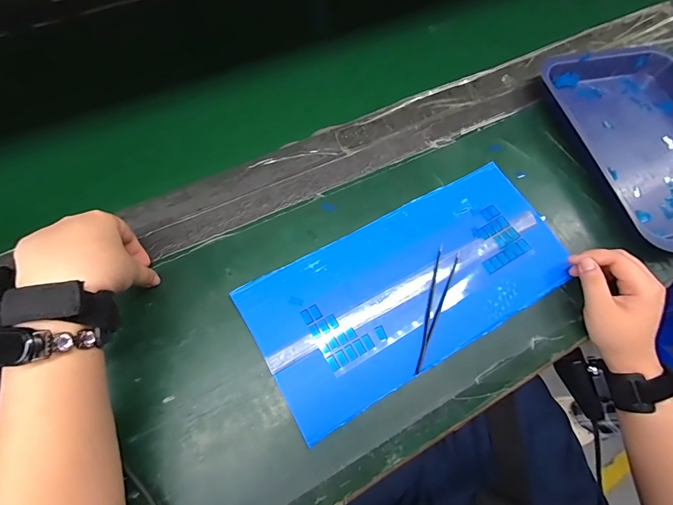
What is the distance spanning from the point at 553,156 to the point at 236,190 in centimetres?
39.1

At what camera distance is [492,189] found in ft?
1.324

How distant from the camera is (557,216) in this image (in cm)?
41.0

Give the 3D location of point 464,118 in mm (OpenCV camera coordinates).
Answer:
(166, -173, 457)

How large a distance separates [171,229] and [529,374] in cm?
38.5

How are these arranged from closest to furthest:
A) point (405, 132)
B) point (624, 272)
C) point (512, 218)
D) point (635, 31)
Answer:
point (624, 272) → point (512, 218) → point (405, 132) → point (635, 31)

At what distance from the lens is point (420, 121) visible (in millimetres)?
448

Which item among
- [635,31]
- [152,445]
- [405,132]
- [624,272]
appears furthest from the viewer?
[635,31]

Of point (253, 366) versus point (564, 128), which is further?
point (564, 128)

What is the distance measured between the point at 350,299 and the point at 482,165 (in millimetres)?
241

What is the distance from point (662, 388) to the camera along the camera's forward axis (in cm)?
32.3

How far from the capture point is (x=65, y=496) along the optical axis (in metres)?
0.219

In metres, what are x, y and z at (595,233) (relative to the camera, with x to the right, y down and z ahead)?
(0.299, -0.022, 0.411)

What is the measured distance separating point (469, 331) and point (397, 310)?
0.236 feet

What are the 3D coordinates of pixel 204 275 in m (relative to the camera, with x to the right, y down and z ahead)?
(-0.132, 0.023, 0.349)

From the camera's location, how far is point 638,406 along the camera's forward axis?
33.2cm

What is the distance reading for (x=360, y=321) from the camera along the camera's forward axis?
336mm

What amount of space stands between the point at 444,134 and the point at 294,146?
188mm

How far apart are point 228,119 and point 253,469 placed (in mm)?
771

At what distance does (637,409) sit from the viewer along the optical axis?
0.333 metres

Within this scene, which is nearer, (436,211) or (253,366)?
(253,366)

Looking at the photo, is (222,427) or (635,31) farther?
(635,31)

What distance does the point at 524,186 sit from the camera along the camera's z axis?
424 millimetres
